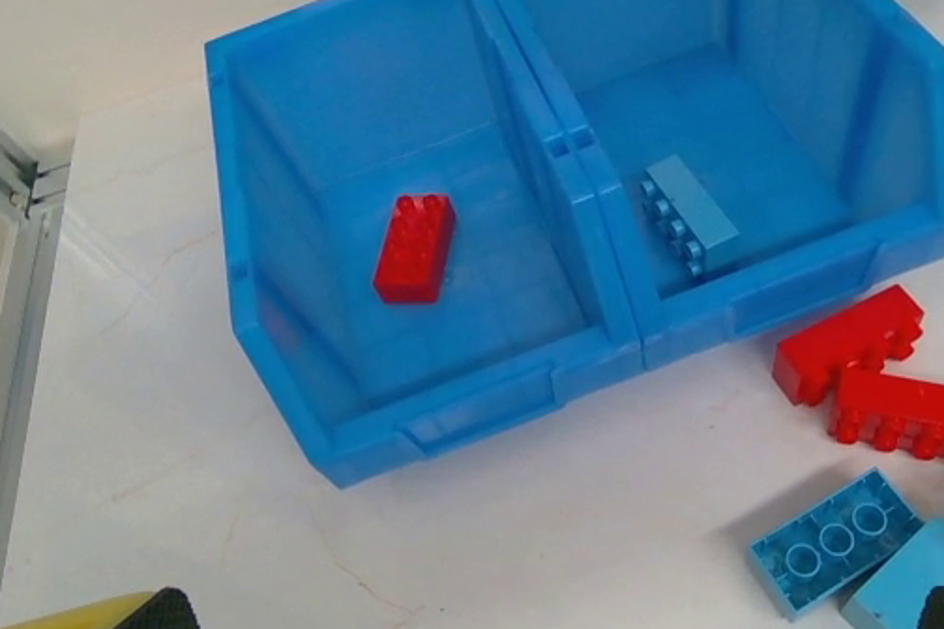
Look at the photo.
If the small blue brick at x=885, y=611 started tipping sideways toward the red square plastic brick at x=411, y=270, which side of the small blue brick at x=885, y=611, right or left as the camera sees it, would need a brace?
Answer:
left
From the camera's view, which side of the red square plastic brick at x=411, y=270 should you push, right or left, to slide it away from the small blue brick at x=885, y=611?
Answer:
right
